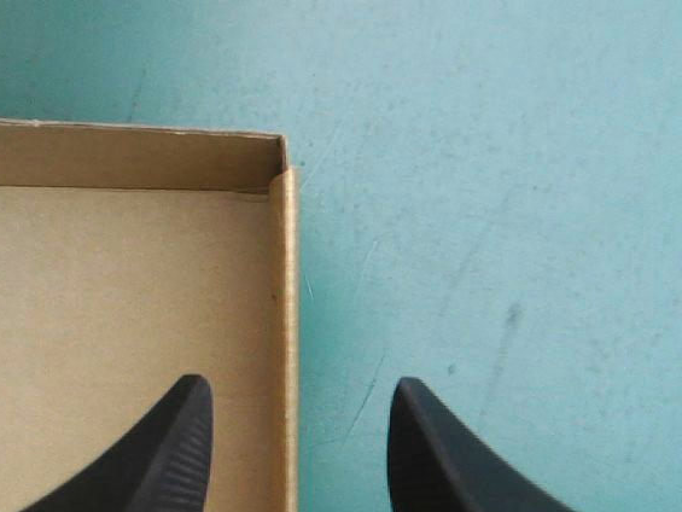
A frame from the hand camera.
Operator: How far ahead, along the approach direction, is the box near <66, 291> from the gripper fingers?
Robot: 5.2 inches.
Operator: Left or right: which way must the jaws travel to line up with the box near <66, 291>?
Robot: Left.
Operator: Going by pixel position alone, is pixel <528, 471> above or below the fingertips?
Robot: Below.
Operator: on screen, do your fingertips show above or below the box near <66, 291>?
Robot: Below.
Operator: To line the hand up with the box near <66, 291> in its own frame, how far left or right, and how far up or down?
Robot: Left: 3.9 inches / down: 1.2 inches.
